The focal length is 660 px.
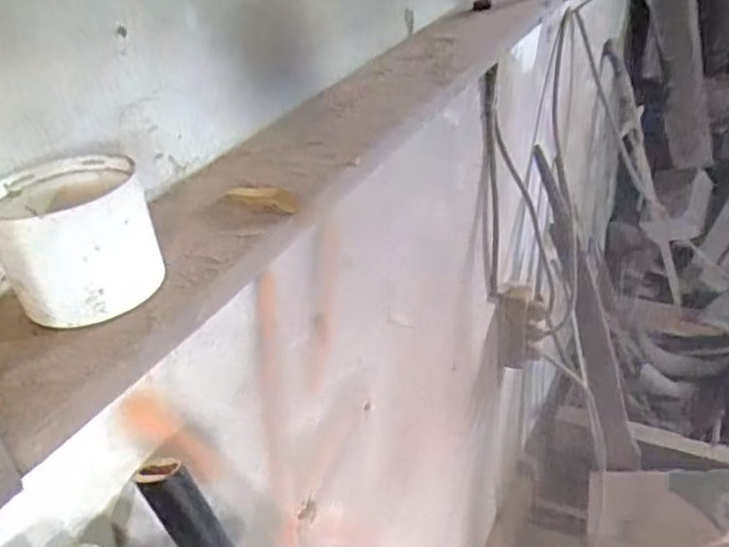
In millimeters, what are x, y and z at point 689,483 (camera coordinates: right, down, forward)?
(698, 453, 1427)

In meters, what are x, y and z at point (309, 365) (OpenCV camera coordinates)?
(-0.050, 0.084, 0.601)

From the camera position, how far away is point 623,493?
145.7 cm

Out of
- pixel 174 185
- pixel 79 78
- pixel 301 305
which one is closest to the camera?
pixel 79 78

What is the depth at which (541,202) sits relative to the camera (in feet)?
3.92

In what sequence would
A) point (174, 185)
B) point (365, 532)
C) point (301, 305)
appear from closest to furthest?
point (174, 185) < point (301, 305) < point (365, 532)

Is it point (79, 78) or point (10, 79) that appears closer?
point (10, 79)

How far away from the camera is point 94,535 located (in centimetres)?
39.7

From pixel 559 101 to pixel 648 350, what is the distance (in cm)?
81.5

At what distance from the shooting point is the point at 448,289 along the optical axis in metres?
0.90

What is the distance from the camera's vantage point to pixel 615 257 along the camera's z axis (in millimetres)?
2098

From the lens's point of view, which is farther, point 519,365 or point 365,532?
point 519,365

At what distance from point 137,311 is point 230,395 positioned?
0.23 metres

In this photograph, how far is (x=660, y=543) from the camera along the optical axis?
145.7cm

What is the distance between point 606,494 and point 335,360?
107.3 centimetres

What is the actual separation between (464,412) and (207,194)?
0.78 meters

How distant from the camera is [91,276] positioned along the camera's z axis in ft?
0.87

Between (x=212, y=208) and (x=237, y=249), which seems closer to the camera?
(x=237, y=249)

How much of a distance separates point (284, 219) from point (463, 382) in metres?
0.74

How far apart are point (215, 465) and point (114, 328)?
252 millimetres

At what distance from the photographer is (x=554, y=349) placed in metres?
1.19

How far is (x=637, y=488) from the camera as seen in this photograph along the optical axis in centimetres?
144.6

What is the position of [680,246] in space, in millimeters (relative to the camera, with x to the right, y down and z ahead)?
(988, -84, 2085)
